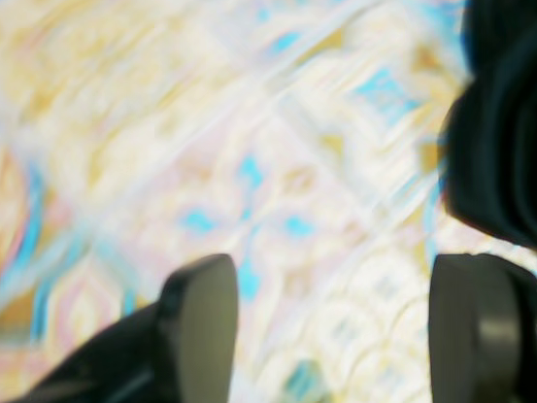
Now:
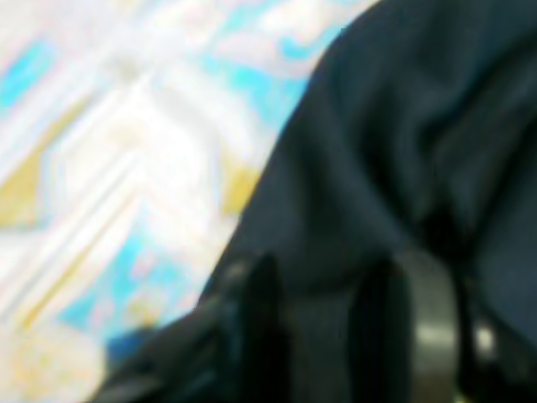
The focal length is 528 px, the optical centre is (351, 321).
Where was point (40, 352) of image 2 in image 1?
[348, 112]
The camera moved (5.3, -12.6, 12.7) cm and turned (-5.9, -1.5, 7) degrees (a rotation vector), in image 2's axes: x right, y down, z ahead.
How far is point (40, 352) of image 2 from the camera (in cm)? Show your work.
In image 1: (348, 112)
Lens distortion: small
Corrected for the turn = (348, 112) rotated by (5.9, 1.5, -7) degrees = (332, 48)
Shift in y = 48 - 352 = -304 px
Pixels from centre = 48 - 321 = -273 px
Depth = (focal length × move down - pixels from centre × move ahead) / shift = (528 × (-12.6) - (-273) × 12.7) / (-304) = (-6652.8 - (-3467.1)) / (-304) = -3185.7 / (-304) = 10.5 cm
